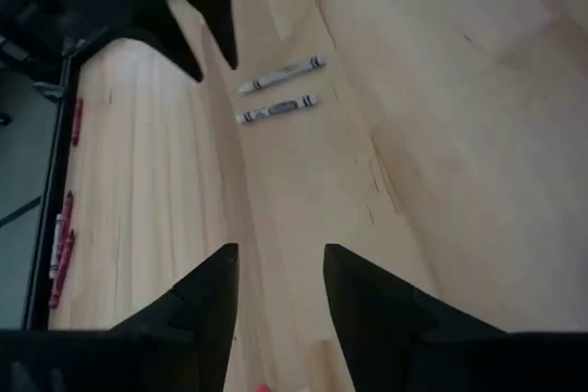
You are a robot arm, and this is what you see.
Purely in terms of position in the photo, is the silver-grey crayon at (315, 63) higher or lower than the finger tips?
Higher.
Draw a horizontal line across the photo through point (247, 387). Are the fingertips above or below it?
Above.
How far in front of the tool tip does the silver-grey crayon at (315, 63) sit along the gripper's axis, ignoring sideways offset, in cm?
24.6 centimetres.
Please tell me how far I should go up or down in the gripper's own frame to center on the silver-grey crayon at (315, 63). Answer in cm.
Up by 6.2 centimetres.
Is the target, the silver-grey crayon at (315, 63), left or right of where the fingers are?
Right.
